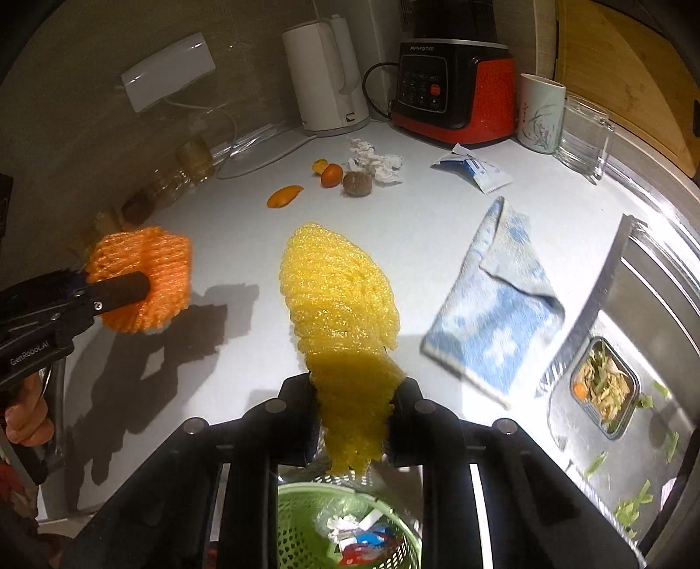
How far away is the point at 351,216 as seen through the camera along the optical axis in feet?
1.008

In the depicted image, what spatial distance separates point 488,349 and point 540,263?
0.354ft

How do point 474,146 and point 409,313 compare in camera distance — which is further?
point 474,146

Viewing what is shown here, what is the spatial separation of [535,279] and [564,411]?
115 millimetres

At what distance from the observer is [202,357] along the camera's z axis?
0.225 m

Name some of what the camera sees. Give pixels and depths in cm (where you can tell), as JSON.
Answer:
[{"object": "blue-white wrapper", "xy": [477, 169], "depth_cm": 29.7}, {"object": "yellow foam net", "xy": [337, 298]}, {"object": "glass", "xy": [584, 136]}, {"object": "mug", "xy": [540, 114], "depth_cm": 29.0}, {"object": "food container", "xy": [604, 385]}, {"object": "white kettle", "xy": [326, 75], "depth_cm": 38.2}]

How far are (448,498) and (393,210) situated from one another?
0.293m

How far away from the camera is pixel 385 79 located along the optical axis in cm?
43.4

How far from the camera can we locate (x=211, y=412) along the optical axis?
19.1cm

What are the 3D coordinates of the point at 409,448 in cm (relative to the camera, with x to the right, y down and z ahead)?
(1.9, 5.1, 7.3)

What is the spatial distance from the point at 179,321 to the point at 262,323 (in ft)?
0.375

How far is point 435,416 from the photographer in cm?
7.4

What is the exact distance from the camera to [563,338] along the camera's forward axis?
171 millimetres

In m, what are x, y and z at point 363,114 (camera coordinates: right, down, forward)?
(0.028, -0.355, 0.470)

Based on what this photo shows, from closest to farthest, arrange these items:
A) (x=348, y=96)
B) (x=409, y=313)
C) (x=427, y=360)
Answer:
(x=427, y=360)
(x=409, y=313)
(x=348, y=96)

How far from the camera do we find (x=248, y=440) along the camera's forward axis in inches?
2.45

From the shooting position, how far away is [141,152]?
1.305 ft

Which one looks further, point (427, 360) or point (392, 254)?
point (392, 254)
